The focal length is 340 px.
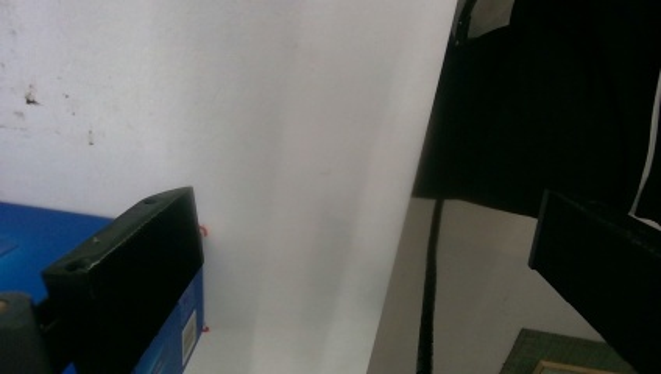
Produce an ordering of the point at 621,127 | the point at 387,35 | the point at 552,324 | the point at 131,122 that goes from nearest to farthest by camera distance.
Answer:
the point at 387,35 → the point at 131,122 → the point at 621,127 → the point at 552,324

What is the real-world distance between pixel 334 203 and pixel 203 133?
0.327 feet

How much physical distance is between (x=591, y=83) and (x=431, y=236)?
656mm

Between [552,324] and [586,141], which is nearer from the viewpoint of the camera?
[586,141]

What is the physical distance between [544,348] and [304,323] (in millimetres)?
1140

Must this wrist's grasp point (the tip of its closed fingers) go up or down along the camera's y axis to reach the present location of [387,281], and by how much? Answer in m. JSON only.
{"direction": "down", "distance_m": 0.070}

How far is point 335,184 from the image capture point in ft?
0.77

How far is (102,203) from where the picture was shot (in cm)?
24.3

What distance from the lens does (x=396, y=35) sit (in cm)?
20.0

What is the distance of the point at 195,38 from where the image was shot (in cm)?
20.2

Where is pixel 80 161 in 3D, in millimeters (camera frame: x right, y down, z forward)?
(-173, -18, 232)

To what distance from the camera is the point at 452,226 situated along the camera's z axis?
3.015ft

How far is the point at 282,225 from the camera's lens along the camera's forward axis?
24.6cm

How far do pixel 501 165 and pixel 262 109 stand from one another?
25.4 cm

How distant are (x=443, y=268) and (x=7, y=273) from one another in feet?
3.13

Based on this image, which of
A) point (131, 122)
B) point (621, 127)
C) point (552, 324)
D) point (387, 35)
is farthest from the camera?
point (552, 324)

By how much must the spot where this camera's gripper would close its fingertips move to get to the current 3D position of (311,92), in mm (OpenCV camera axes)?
(-22, -61, 101)

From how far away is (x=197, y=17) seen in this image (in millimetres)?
198

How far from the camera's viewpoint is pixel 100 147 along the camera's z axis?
228 millimetres

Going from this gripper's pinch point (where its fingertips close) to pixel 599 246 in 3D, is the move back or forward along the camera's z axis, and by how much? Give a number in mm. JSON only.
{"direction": "back", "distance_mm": 39}

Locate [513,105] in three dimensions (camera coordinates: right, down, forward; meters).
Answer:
(0.176, -0.079, 0.324)

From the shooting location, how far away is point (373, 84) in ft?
0.69

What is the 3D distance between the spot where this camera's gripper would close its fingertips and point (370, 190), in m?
0.12

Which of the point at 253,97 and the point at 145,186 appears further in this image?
the point at 145,186

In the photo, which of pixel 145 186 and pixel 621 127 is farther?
pixel 621 127

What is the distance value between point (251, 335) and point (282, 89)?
0.668 ft

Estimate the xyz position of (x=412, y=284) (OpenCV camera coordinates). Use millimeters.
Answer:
(239, 285, 993)
